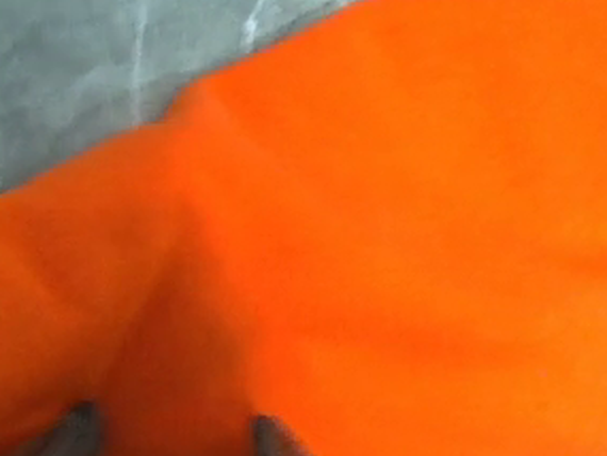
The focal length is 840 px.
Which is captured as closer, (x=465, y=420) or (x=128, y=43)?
(x=128, y=43)

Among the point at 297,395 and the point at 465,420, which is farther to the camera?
the point at 465,420

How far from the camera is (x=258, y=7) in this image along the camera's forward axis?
0.575ft

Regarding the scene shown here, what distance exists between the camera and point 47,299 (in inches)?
5.06

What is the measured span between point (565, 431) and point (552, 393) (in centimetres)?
1.1

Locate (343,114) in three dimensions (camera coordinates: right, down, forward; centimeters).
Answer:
(0.8, -2.2, 17.2)

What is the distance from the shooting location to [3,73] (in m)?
0.145

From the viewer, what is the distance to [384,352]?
0.564ft

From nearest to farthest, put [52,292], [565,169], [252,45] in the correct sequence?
[52,292] → [252,45] → [565,169]

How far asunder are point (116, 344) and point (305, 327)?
0.039 m

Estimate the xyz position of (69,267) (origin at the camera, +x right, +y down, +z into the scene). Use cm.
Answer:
(-3.8, 0.6, 13.2)

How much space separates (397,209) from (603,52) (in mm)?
64

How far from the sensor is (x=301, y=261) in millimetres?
160

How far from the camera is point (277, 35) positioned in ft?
0.586

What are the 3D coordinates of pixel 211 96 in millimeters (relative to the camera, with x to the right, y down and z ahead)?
(-17, -24, 159)

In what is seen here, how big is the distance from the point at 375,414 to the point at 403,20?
8.1 cm

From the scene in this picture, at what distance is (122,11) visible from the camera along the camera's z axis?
15.8 cm

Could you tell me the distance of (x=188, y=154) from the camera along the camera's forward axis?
14.8 cm

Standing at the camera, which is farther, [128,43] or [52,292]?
[128,43]

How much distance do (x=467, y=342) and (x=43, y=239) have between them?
95 millimetres

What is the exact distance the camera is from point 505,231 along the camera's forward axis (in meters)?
0.190

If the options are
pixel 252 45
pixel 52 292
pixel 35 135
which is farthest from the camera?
pixel 252 45
